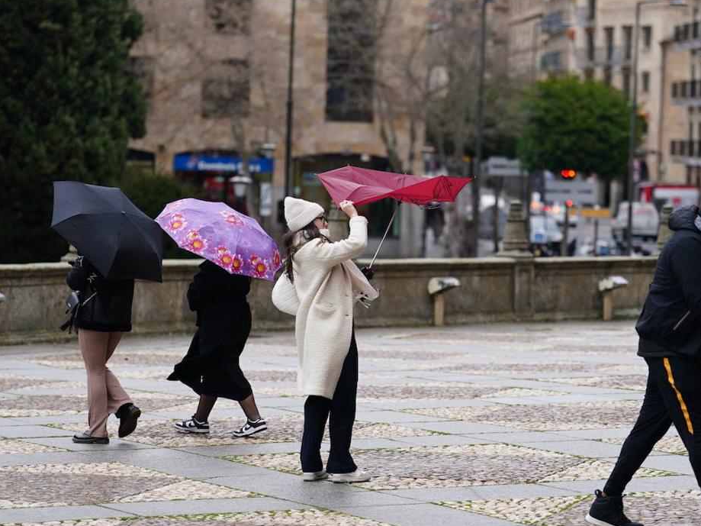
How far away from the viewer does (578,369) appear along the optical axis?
17889mm

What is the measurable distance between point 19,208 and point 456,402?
2393 centimetres

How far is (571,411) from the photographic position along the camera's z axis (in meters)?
13.8

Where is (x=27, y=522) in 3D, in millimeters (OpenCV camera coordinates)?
(-1600, 1283, 8777)

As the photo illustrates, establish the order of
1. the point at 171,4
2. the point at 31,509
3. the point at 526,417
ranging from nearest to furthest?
the point at 31,509
the point at 526,417
the point at 171,4

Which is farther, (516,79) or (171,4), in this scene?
(516,79)

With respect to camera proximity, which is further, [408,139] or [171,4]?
[408,139]

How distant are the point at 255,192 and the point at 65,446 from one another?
5287 centimetres

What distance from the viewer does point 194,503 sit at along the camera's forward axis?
9388 mm

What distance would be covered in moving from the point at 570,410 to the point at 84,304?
4281 mm

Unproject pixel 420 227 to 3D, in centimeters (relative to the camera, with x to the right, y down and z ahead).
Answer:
(270, -138, 6827)

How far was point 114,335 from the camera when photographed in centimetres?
1172

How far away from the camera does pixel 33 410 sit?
43.6 ft

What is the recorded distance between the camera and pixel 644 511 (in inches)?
369

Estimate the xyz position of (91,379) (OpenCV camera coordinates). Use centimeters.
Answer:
(-169, 76, 1155)

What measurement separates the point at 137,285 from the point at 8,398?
7.58 meters

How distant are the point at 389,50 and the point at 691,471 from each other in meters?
51.0

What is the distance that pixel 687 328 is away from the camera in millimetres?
8596

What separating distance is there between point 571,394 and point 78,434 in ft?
16.3

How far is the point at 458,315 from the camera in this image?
2492cm

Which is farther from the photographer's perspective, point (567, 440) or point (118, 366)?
point (118, 366)

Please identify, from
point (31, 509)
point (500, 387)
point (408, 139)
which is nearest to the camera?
point (31, 509)

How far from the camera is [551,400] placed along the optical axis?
14.6 m
